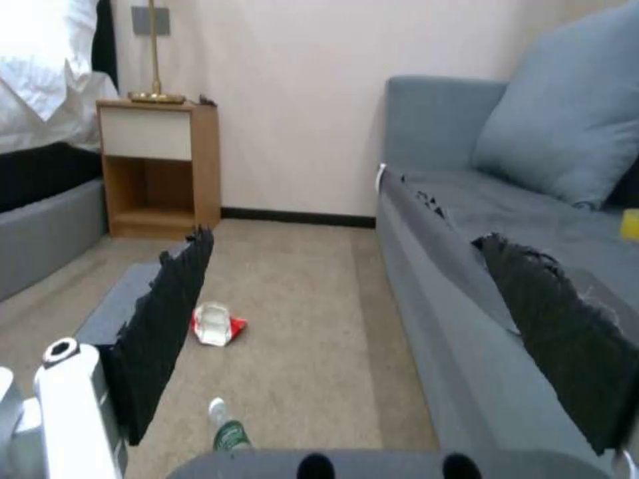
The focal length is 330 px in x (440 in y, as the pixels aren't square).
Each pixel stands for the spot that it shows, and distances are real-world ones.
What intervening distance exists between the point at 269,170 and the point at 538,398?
4.946 ft

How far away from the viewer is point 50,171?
1149 mm

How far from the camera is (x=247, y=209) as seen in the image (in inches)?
68.64

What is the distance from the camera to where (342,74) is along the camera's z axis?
1582 millimetres

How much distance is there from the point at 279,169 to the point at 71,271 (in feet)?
3.08

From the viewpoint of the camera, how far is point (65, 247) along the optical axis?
3.860 ft

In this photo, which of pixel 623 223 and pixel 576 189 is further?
pixel 576 189

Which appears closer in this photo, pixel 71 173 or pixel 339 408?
pixel 339 408

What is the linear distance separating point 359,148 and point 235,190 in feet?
2.20

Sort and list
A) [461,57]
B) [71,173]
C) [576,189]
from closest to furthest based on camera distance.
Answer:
[576,189] < [71,173] < [461,57]

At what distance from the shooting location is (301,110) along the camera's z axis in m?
1.62

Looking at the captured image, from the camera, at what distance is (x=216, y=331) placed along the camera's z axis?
86.8 cm

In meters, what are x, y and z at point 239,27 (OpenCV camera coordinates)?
(-0.390, -0.779, 1.561)

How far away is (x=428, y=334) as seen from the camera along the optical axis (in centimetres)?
66.7

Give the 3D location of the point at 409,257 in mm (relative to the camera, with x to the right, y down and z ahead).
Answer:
(226, 29, 823)

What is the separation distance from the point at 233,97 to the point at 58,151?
0.75 meters

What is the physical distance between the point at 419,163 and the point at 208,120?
0.99 meters

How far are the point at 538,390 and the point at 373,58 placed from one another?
1.46 meters

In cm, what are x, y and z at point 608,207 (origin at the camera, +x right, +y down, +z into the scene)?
(76.3, -6.8, 85.3)

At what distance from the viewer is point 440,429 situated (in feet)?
2.01

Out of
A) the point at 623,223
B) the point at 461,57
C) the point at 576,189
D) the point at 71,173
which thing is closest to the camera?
the point at 623,223

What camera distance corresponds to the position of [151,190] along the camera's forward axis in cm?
164.2

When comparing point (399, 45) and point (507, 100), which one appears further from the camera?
point (399, 45)
